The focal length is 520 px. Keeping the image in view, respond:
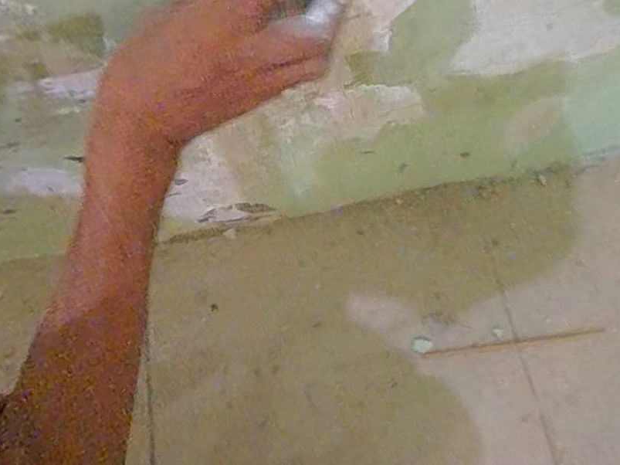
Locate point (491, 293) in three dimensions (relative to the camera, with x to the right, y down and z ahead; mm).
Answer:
(203, 69, 571)

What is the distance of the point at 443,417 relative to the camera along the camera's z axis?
0.534m

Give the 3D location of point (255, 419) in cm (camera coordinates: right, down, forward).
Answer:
(-5.7, 19.8, 55.1)

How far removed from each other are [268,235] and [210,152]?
0.171 meters

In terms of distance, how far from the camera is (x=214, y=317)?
0.588m

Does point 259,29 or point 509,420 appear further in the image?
point 509,420

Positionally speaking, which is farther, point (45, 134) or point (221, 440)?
point (221, 440)

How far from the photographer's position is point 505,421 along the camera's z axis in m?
0.532

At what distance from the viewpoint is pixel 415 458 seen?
1.709 feet

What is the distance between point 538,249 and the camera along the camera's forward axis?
587mm

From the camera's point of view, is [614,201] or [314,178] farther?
[614,201]

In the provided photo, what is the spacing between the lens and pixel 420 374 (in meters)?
0.549

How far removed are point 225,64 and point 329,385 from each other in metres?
0.378

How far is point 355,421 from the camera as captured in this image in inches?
21.29

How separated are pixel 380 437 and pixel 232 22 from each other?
0.424 metres

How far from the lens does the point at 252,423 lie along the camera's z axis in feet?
1.803

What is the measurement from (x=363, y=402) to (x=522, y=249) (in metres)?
0.252

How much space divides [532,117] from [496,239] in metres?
0.153

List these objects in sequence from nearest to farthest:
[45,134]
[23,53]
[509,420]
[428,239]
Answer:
1. [23,53]
2. [45,134]
3. [509,420]
4. [428,239]

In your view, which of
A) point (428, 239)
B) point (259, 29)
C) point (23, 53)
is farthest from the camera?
point (428, 239)

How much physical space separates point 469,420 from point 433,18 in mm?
394

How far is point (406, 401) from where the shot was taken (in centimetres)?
54.3

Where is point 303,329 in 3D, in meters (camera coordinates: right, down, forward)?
(-0.007, 0.109, 0.585)
